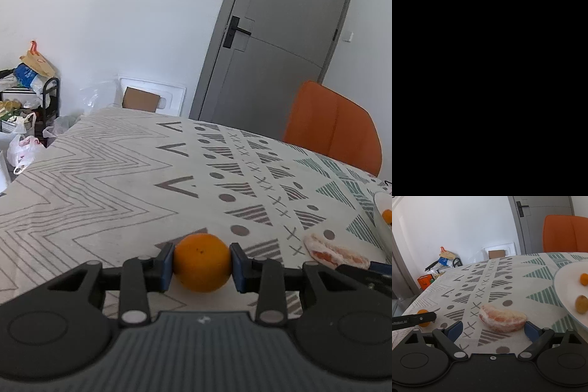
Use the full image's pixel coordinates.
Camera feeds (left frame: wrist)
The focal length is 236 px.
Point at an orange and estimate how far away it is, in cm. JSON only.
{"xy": [203, 263], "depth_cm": 12.4}
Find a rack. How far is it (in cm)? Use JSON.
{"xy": [45, 100], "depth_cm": 118.6}
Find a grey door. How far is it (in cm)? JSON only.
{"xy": [272, 52], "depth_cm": 133.5}
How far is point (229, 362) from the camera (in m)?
0.043
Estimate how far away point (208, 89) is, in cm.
147.8
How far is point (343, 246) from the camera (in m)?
0.233
